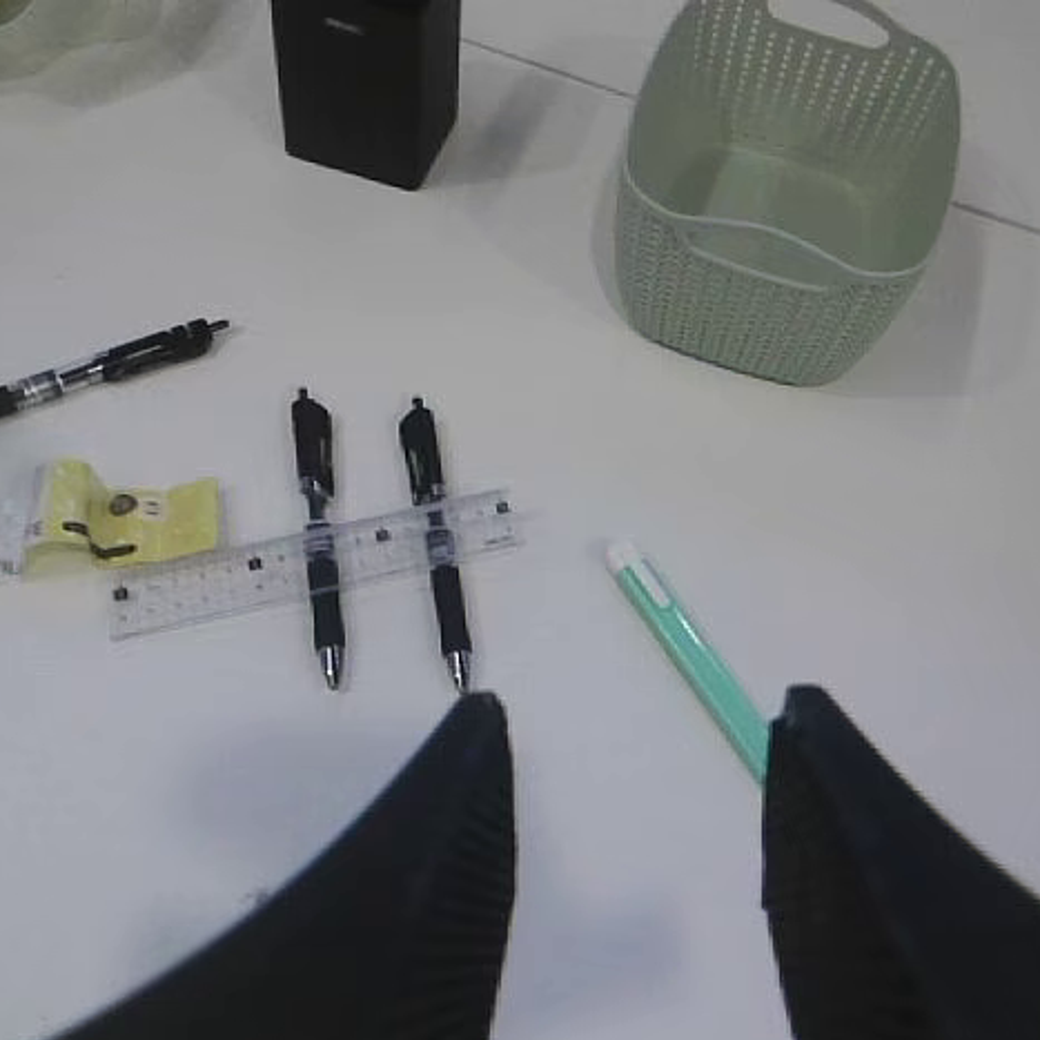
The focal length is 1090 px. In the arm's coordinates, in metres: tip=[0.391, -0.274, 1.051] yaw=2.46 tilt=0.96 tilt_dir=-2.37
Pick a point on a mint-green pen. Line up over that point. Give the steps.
Mint-green pen: at (698, 662)
Spot straight below the gripper: (480, 998)
Gap right in the image ≈ 0.080 m
Gap up in the image ≈ 0.122 m
Image right, in the arm's axes = (cos(yaw), sin(yaw)) = (cos(2.46), sin(2.46)) = (-0.777, 0.630)
Image up, in the arm's axes = (-sin(yaw), cos(yaw)) = (-0.630, -0.777)
Move = gap right × image right + gap up × image up = 0.080 × (-0.777, 0.630) + 0.122 × (-0.630, -0.777) = (-0.139, -0.044) m
Target = tip + move = (0.391, -0.274) + (-0.139, -0.044) = (0.252, -0.318) m
Length of the move = √((-0.139)² + (-0.044)²) = 0.146 m
Lined up before moving (within 0.02 m)? 0.146 ≥ 0.02, so no
